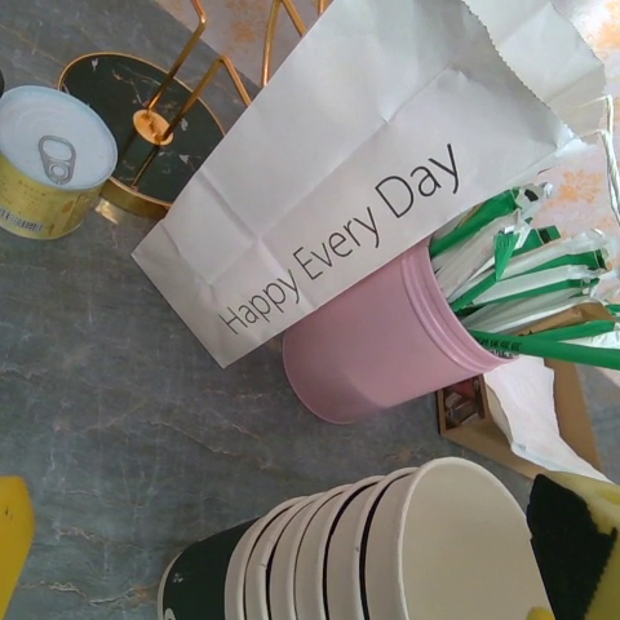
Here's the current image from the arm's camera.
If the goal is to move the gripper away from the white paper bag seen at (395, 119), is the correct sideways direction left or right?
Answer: Left.
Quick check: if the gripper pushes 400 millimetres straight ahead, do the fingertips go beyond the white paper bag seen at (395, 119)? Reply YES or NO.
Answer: YES.
